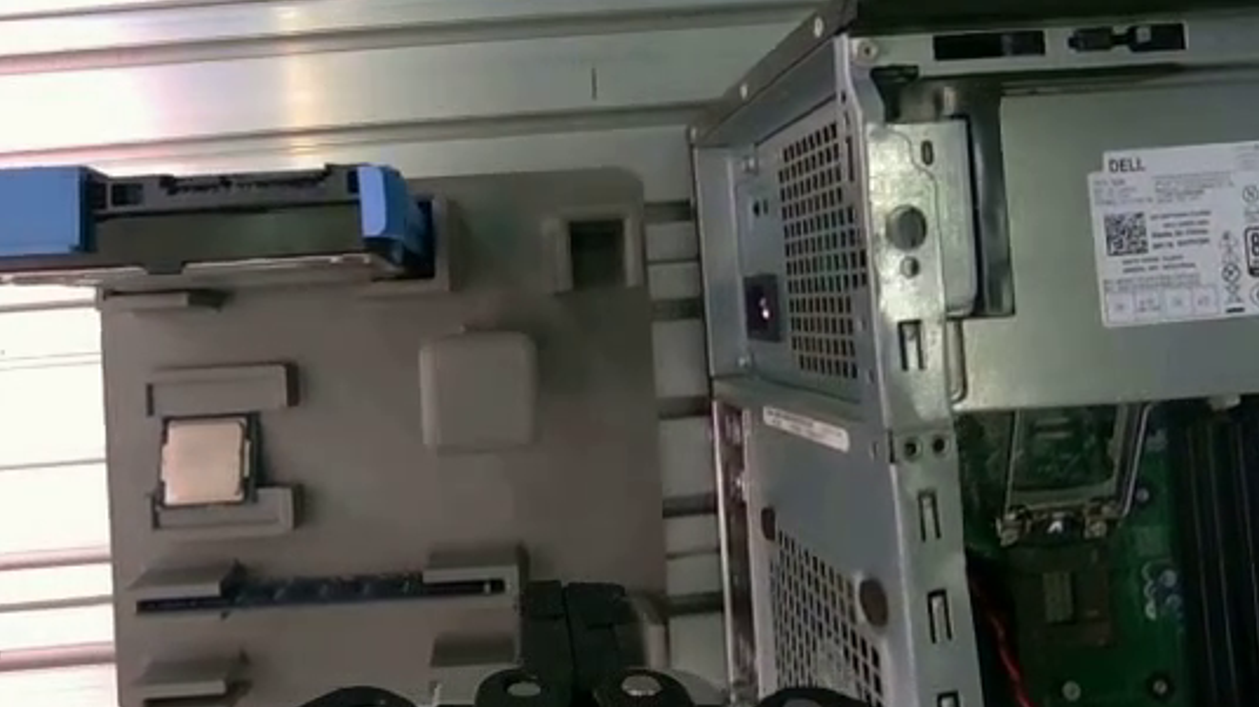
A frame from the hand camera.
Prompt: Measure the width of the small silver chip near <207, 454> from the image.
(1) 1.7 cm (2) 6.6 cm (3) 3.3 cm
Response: 3

